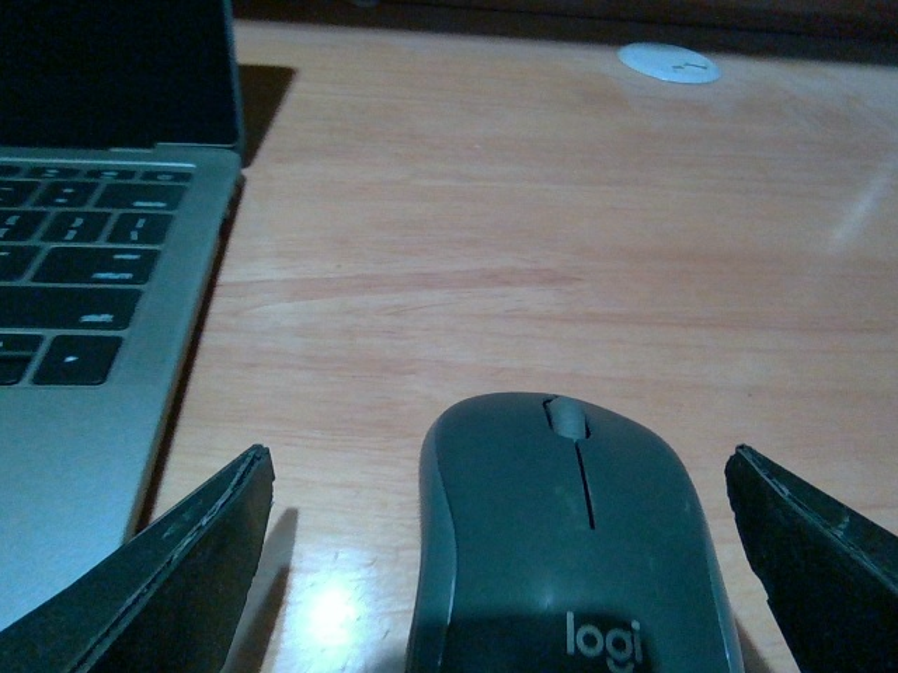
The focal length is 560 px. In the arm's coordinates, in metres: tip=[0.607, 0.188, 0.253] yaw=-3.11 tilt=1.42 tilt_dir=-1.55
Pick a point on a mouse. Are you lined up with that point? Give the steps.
Mouse: pixel (568, 541)
Spot straight below the gripper: (491, 478)
Error right in the image ≈ 0.013 m
Error up in the image ≈ -0.013 m
Image right, in the arm's axes = (cos(yaw), sin(yaw)) = (cos(-3.11), sin(-3.11)) = (-1.000, -0.032)
Image up, in the arm's axes = (-sin(yaw), cos(yaw)) = (0.032, -1.000)
Move = error right × image right + error up × image up = 0.013 × (-1.000, -0.032) + (-0.013) × (0.032, -1.000) = (-0.013, 0.013) m
Target = tip + move = (0.607, 0.188) + (-0.013, 0.013) = (0.594, 0.201) m
Distance to move = √((-0.013)² + 0.013²) = 0.018 m
Lined up (within 0.02 m)? 0.018 < 0.02, so yes
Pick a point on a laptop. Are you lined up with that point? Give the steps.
Laptop: pixel (84, 282)
Spot straight below the gripper: (491, 478)
Error right in the image ≈ -0.110 m
Error up in the image ≈ 0.069 m
Image right, in the arm's axes = (cos(yaw), sin(yaw)) = (cos(-3.11), sin(-3.11)) = (-1.000, -0.032)
Image up, in the arm's axes = (-sin(yaw), cos(yaw)) = (0.032, -1.000)
Move = error right × image right + error up × image up = -0.110 × (-1.000, -0.032) + 0.069 × (0.032, -1.000) = (0.112, -0.065) m
Target = tip + move = (0.607, 0.188) + (0.112, -0.065) = (0.719, 0.123) m
Distance to move = √(0.112² + (-0.065)²) = 0.129 m
Lined up (within 0.02 m)? 0.129 ≥ 0.02, so no
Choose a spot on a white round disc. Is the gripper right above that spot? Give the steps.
White round disc: pixel (668, 63)
Spot straight below the gripper: (491, 478)
Error right in the image ≈ 0.138 m
Error up in the image ≈ 0.344 m
Image right, in the arm's axes = (cos(yaw), sin(yaw)) = (cos(-3.11), sin(-3.11)) = (-1.000, -0.032)
Image up, in the arm's axes = (-sin(yaw), cos(yaw)) = (0.032, -1.000)
Move = error right × image right + error up × image up = 0.138 × (-1.000, -0.032) + 0.344 × (0.032, -1.000) = (-0.127, -0.348) m
Target = tip + move = (0.607, 0.188) + (-0.127, -0.348) = (0.480, -0.160) m
Distance to move = √((-0.127)² + (-0.348)²) = 0.370 m
Lined up (within 0.02 m)? 0.370 ≥ 0.02, so no
